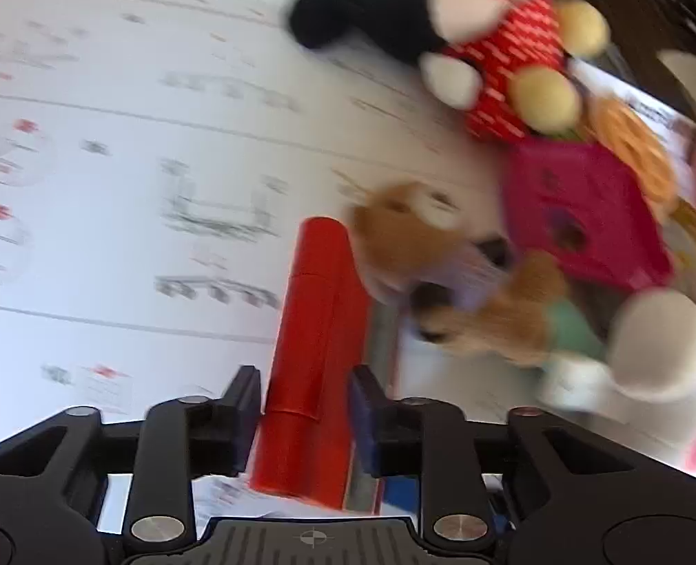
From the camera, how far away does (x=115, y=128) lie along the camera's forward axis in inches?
8.59

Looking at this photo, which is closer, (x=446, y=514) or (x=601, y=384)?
(x=446, y=514)

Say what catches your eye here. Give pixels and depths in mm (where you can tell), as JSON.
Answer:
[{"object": "pink basket", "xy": [578, 209], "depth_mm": 308}, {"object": "brown teddy bear", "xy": [433, 243], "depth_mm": 216}, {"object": "red dress", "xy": [497, 67], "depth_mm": 268}, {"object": "flat red box", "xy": [316, 312]}, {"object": "white plush", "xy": [668, 354], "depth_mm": 190}, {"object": "white instruction sheet", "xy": [47, 99], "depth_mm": 207}]

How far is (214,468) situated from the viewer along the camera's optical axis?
0.095 meters

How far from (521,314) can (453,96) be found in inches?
5.14

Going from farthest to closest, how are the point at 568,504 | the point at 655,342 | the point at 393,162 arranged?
1. the point at 393,162
2. the point at 655,342
3. the point at 568,504

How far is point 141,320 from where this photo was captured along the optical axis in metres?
0.194

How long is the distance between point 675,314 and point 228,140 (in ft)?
0.734

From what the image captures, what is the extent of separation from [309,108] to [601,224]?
0.200 meters

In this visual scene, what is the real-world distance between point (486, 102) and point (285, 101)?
11.5 centimetres

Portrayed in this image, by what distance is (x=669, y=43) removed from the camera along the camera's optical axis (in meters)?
1.363

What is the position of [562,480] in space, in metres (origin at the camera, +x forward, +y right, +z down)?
(0.071, 0.033, 0.031)

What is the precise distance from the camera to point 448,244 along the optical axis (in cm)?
21.7

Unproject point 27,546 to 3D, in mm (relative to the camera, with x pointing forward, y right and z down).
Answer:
(51, -41, 35)

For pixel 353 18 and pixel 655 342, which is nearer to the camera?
pixel 655 342

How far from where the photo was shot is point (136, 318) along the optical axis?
193 mm

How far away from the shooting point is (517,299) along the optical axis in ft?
0.716

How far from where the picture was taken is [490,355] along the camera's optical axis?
0.867 feet
